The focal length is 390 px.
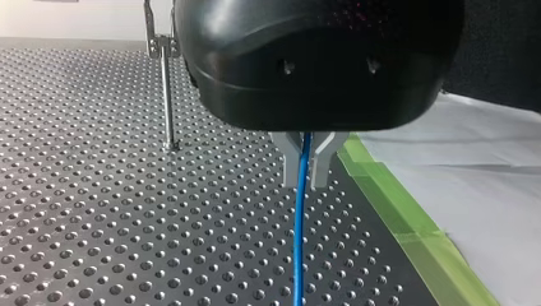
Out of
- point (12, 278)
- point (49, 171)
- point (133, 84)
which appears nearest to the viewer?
point (12, 278)

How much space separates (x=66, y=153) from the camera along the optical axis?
16.24 inches

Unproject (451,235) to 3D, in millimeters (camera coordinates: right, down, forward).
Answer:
(166, 66, 367)

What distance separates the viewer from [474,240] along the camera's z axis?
0.365m

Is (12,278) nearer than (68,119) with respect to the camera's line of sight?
Yes

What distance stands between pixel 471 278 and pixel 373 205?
10.7 cm

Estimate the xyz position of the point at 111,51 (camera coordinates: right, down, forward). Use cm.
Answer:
(-28.8, -20.0, 68.6)

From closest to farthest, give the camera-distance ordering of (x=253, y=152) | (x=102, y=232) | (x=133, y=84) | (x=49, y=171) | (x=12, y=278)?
1. (x=12, y=278)
2. (x=102, y=232)
3. (x=49, y=171)
4. (x=253, y=152)
5. (x=133, y=84)

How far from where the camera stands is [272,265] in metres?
0.310

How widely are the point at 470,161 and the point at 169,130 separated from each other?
375mm

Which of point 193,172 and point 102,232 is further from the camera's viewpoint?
point 193,172

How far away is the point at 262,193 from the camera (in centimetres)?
38.9

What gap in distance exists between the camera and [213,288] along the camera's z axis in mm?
290

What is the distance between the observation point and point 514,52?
2.220ft

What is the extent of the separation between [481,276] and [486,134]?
1.073 feet

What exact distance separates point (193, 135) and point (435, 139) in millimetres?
336

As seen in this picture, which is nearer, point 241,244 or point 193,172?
point 241,244

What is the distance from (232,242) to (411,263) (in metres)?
0.152

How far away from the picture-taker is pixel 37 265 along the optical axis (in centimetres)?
28.9

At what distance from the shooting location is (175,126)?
1.595ft

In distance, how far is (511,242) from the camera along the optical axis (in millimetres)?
368

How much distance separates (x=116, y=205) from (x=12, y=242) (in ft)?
0.271

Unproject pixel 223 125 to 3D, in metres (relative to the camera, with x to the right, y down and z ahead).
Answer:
(-0.066, -0.051, 0.500)
